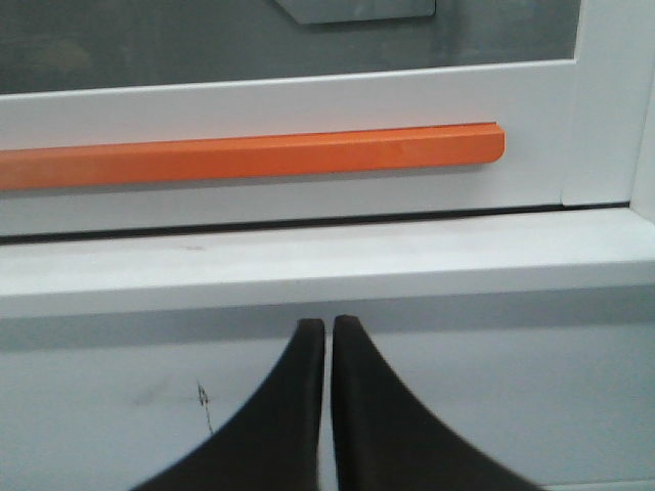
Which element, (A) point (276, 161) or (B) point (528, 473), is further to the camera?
(B) point (528, 473)

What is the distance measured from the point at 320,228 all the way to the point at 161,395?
170mm

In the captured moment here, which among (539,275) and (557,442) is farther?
(557,442)

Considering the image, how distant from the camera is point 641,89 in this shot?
1.156 feet

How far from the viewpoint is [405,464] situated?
0.063 metres

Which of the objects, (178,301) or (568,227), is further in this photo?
(568,227)

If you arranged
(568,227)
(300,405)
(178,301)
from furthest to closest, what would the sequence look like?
(568,227), (178,301), (300,405)

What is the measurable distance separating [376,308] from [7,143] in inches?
11.37

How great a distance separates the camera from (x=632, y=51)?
0.341 meters

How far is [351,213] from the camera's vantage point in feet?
1.266

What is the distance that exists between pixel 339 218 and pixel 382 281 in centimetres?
7.5

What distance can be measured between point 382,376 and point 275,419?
0.071 ft

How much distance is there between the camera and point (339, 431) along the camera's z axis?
3.31 inches

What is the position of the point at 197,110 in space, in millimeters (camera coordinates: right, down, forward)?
(-96, -84, 364)

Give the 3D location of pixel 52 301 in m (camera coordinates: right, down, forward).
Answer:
(-0.184, 0.049, 0.338)

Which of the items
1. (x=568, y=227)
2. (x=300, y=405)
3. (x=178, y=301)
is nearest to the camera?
(x=300, y=405)

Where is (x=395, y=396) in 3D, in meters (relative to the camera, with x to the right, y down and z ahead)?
(0.010, 0.027, 0.081)

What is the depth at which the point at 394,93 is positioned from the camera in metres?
0.364

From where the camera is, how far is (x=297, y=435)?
7.0cm

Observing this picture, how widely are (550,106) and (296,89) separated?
17.8 centimetres

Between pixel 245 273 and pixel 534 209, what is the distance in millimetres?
225

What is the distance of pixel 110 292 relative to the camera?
33.4 cm

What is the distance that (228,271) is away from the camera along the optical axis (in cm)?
33.9
